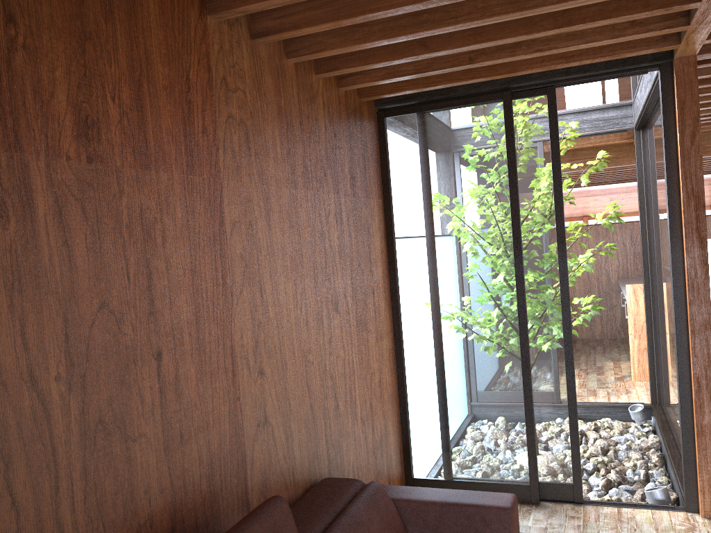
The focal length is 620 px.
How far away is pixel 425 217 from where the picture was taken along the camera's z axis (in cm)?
353

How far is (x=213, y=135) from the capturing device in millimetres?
2005

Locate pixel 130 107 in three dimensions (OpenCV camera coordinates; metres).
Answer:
(-0.63, -0.44, 1.65)

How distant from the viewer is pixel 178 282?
1792 mm

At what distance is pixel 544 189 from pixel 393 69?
1.06m

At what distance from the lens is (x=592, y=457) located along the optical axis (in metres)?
4.34

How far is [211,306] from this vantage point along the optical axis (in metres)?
1.94

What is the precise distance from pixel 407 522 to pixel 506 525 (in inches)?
15.4

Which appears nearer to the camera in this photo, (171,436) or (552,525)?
(171,436)

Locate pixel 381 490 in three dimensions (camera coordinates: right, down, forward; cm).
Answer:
(6, 87, 244)

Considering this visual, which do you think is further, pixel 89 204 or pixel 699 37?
pixel 699 37

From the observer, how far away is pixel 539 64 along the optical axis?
3.00m

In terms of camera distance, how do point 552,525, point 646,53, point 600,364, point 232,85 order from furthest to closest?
1. point 600,364
2. point 552,525
3. point 646,53
4. point 232,85

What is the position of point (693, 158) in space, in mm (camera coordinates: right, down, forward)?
(1604, -546, 3013)

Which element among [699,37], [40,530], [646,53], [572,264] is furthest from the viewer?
[572,264]

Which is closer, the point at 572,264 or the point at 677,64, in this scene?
the point at 677,64

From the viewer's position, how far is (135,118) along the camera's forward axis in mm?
1663

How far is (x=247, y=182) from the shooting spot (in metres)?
2.19

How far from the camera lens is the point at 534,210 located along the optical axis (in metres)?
3.37

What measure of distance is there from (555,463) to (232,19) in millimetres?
2771

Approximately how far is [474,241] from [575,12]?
136 centimetres

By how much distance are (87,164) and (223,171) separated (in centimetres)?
59

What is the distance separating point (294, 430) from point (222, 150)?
1102 mm
